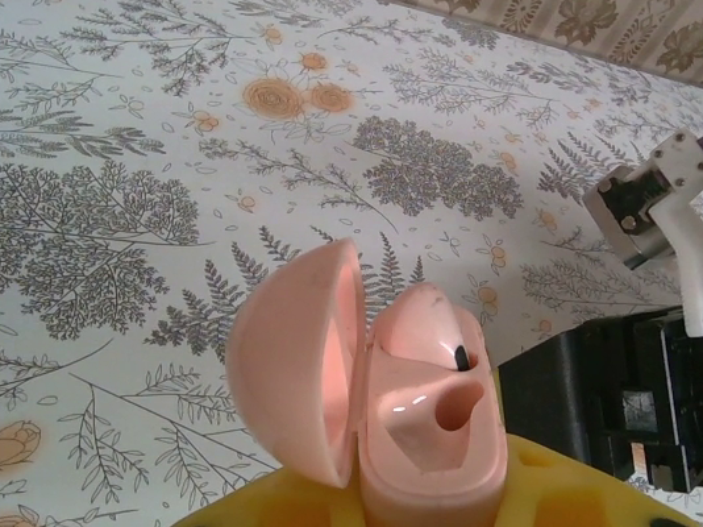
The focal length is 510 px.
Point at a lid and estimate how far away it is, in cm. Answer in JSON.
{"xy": [296, 341], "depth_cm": 6.3}
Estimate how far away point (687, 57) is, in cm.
60.0
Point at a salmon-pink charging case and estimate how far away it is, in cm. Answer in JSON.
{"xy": [328, 395], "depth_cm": 6.2}
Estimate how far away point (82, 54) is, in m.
0.32
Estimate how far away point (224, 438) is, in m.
0.23
